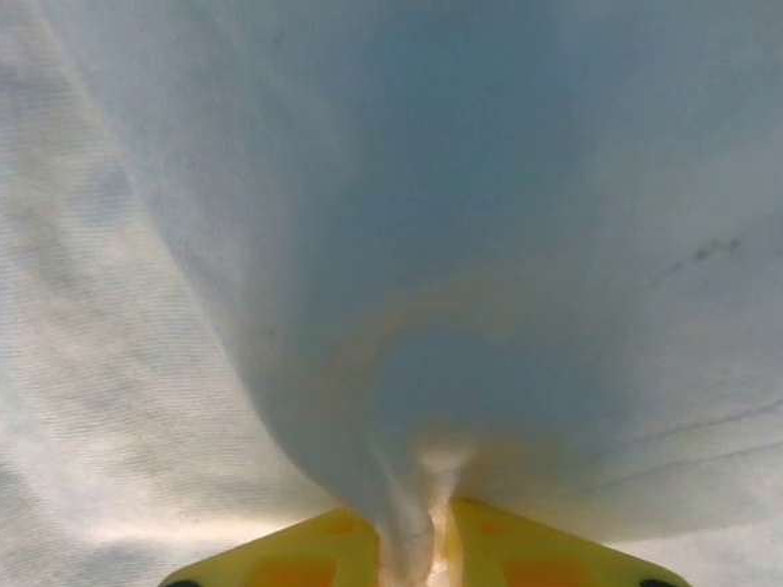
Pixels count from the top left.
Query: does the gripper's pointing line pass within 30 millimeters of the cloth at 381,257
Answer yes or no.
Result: No
